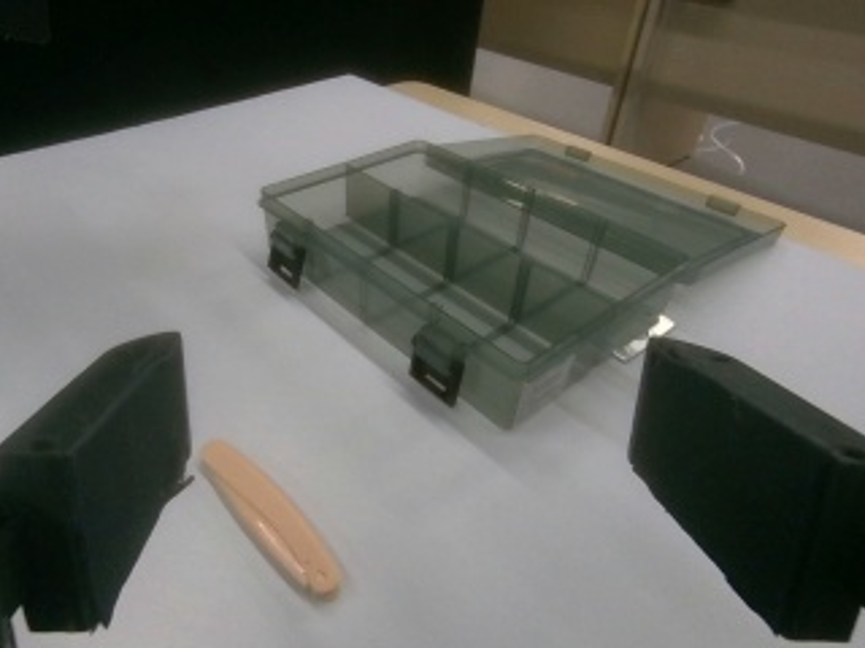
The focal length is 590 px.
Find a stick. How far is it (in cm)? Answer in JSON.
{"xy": [271, 535], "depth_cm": 20.7}
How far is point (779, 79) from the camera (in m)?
1.109
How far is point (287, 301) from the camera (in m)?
0.327
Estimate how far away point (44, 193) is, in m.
0.428
